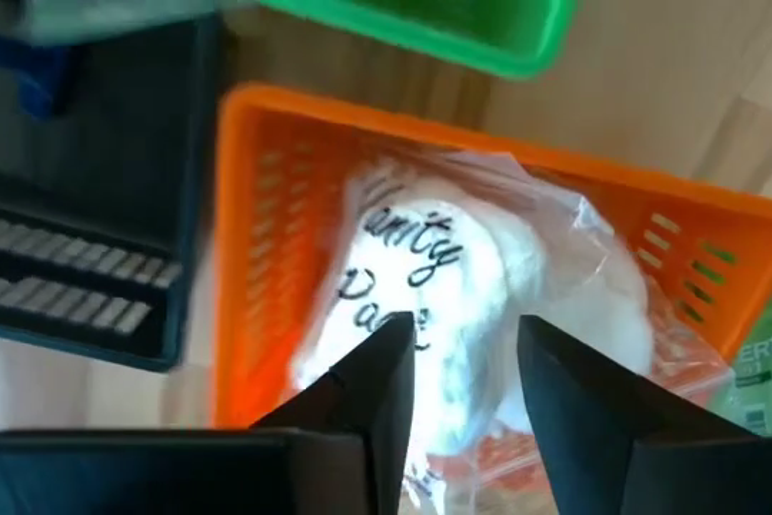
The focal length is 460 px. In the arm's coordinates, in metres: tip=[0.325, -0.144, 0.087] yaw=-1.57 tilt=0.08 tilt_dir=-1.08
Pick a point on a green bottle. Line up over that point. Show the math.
Green bottle: at (758, 402)
Where the gripper would land: (460, 326)
Gap right in the picture ≈ 0.130 m
Gap up in the picture ≈ -0.061 m
Picture right, in the arm's axes = (cos(yaw), sin(yaw)) = (cos(-1.57), sin(-1.57)) = (0.001, -1.000)
Picture up, in the arm's axes = (-sin(yaw), cos(yaw)) = (1.000, 0.001)
Move = gap right × picture right + gap up × picture up = 0.130 × (0.001, -1.000) + (-0.061) × (1.000, 0.001) = (-0.061, -0.130) m
Target = tip + move = (0.325, -0.144) + (-0.061, -0.130) = (0.264, -0.274) m
Length of the move = √((-0.061)² + (-0.130)²) = 0.144 m
Already lined up (within 0.02 m)? 0.144 ≥ 0.02, so no
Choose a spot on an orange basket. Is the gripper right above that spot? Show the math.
Orange basket: at (714, 236)
Where the gripper would land: (460, 326)
Gap right in the picture ≈ 0.077 m
Gap up in the picture ≈ 0.017 m
Picture right, in the arm's axes = (cos(yaw), sin(yaw)) = (cos(-1.57), sin(-1.57)) = (0.001, -1.000)
Picture up, in the arm's axes = (-sin(yaw), cos(yaw)) = (1.000, 0.001)
Move = gap right × picture right + gap up × picture up = 0.077 × (0.001, -1.000) + 0.017 × (1.000, 0.001) = (0.017, -0.077) m
Target = tip + move = (0.325, -0.144) + (0.017, -0.077) = (0.342, -0.221) m
Length of the move = √(0.017² + (-0.077)²) = 0.079 m
Lined up (within 0.02 m)? 0.079 ≥ 0.02, so no
